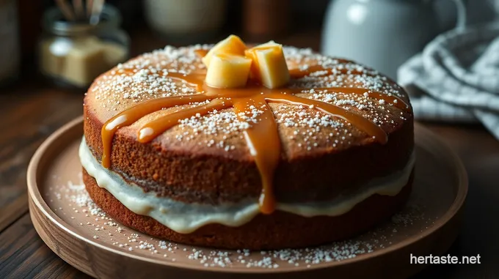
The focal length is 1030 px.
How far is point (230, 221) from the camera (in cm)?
59.1
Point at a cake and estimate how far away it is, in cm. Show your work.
Location: (246, 147)
Edge pixels: (82, 141), (414, 156)
Apparent size = √((414 − 82)² + (156 − 141)²) = 332 px
True size ≈ 19.7 cm
Distance = focal length × true size / apparent size = 1030 × 19.7 / 332 = 61.1 cm
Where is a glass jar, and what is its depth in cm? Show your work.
Location: (81, 47)
Edge pixels: (39, 58), (127, 35)
Apparent size = √((127 − 39)² + (58 − 35)²) = 91 px
True size ≈ 8.1 cm
Distance = focal length × true size / apparent size = 1030 × 8.1 / 91 = 91.7 cm
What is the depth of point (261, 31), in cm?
107.1
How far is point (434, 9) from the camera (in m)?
0.898
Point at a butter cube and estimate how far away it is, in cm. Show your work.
Location: (268, 64)
Edge pixels: (258, 45), (279, 86)
Apparent size = √((279 − 258)² + (86 − 45)²) = 46 px
True size ≈ 3.0 cm
Distance = focal length × true size / apparent size = 1030 × 3.0 / 46 = 67.2 cm
